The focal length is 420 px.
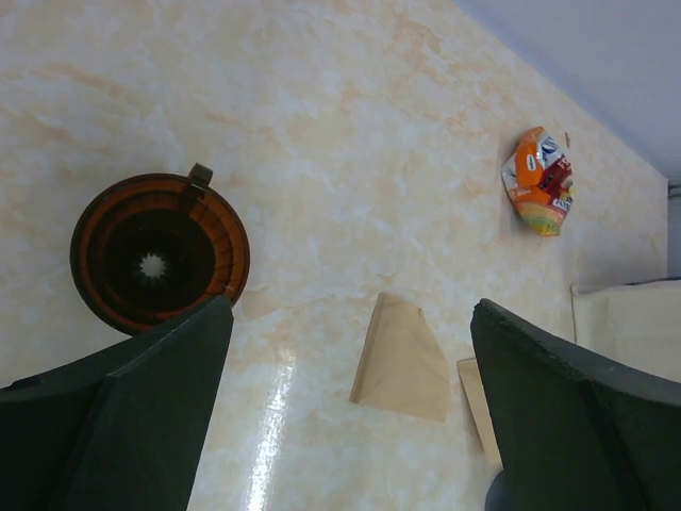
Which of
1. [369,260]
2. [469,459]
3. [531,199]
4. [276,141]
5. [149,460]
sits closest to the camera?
[149,460]

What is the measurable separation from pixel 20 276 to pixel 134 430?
10.75 inches

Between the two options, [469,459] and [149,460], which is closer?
[149,460]

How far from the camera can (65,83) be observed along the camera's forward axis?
314 mm

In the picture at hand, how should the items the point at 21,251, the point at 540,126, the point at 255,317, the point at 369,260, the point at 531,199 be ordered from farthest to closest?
the point at 540,126
the point at 531,199
the point at 369,260
the point at 255,317
the point at 21,251

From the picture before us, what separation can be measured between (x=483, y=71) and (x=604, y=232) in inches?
13.58

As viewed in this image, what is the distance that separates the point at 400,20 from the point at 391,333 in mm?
375

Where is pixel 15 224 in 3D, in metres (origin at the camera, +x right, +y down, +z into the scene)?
(-0.232, -0.023, 0.288)

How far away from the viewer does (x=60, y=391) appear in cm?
6.8

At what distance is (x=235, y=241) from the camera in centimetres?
28.9

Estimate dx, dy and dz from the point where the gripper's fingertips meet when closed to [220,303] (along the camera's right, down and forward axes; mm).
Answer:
(-43, -3, -8)

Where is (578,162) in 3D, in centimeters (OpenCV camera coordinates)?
(37.8, -15.3, 67.1)

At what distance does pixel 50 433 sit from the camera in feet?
0.202

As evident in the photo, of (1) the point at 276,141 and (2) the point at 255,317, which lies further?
(1) the point at 276,141

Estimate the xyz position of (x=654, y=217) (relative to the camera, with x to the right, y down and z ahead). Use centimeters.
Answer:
(59.4, -7.4, 79.1)

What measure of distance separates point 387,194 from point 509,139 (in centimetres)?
24.2

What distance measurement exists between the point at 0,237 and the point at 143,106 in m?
0.143

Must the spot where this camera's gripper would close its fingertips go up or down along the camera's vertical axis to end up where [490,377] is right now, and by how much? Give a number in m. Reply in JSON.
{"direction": "down", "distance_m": 0.018}

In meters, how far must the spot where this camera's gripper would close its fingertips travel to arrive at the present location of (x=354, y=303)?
0.276

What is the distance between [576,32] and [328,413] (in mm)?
611

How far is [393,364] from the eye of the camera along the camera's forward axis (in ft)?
1.395

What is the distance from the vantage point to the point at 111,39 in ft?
1.095

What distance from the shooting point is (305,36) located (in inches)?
16.94

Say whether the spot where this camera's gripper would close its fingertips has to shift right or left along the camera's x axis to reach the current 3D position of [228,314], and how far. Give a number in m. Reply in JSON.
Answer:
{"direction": "left", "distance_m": 0.043}

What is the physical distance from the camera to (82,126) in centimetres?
31.6

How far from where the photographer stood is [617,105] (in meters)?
0.701

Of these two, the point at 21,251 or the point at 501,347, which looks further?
the point at 21,251
